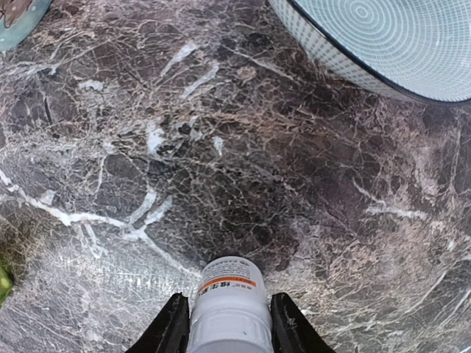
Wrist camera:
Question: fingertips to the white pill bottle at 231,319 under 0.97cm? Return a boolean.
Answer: False

